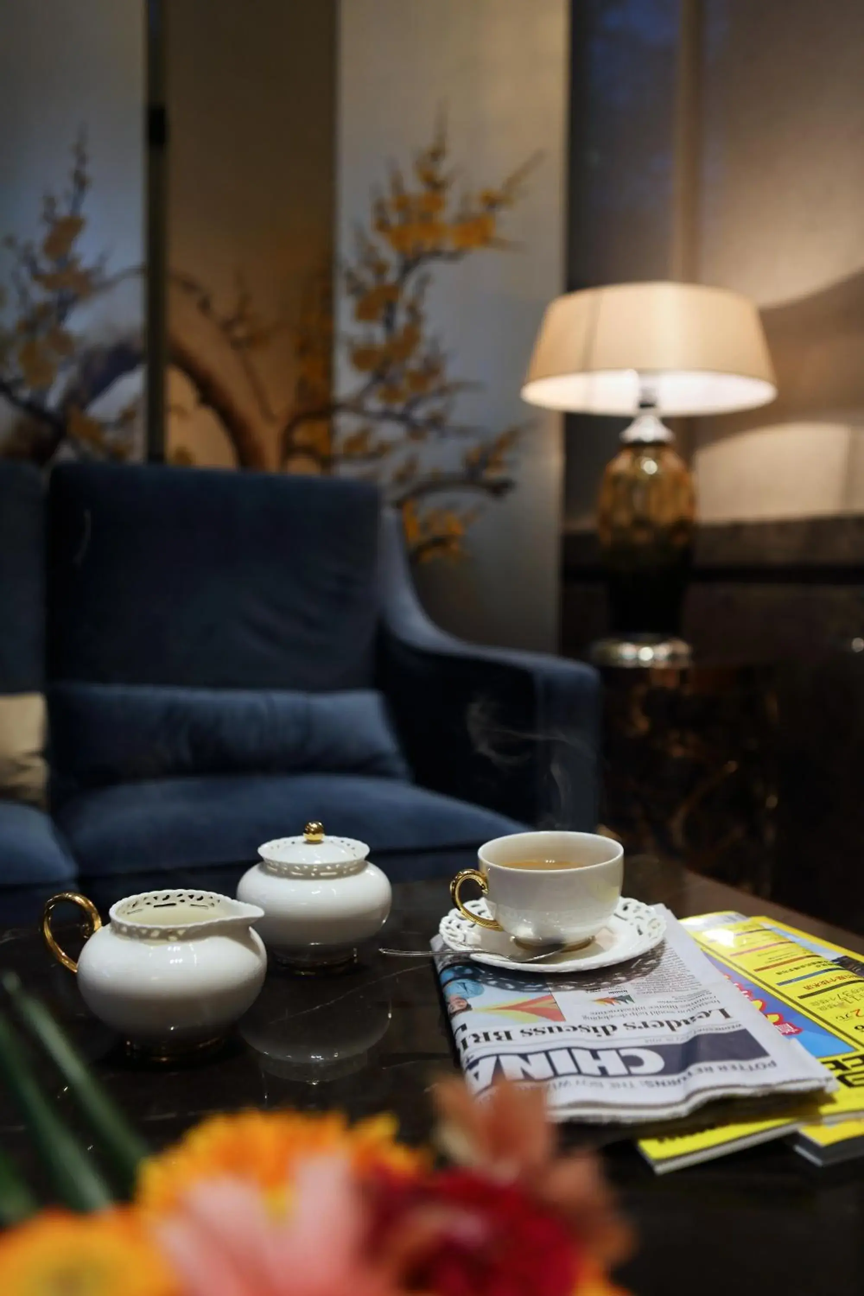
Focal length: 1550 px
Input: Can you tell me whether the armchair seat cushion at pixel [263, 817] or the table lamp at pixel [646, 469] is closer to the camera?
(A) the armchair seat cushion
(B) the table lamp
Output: (A)
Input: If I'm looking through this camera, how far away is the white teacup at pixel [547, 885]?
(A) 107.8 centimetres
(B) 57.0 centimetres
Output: (A)
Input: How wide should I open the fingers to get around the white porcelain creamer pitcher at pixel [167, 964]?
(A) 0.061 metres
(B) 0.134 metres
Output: (B)
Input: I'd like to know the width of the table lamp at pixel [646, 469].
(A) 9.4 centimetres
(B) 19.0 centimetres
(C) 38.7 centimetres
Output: (C)
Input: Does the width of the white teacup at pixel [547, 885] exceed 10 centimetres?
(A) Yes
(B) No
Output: (B)
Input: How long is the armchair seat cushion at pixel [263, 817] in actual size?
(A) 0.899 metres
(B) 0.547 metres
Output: (B)
